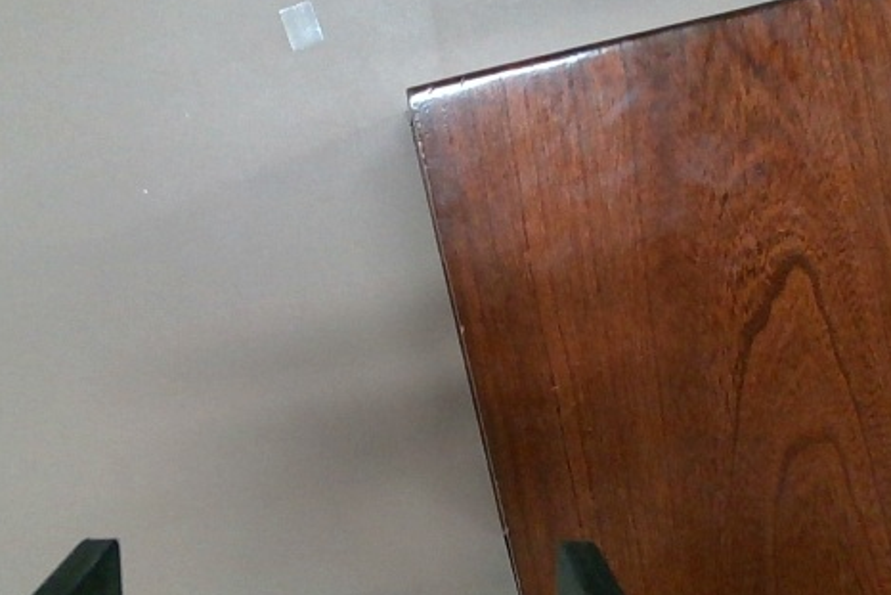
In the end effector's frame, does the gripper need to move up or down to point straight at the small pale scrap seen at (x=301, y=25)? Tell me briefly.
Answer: Move up.
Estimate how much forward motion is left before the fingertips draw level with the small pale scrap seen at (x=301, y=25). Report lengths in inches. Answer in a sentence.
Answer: Only counting the approach direction, the small pale scrap seen at (x=301, y=25) is forward of the fingertip plane by 15 inches.
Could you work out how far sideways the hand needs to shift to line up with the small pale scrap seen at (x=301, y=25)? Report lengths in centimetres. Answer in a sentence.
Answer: The arm's lateral step to align the jaws with the small pale scrap seen at (x=301, y=25) is 5 centimetres left.
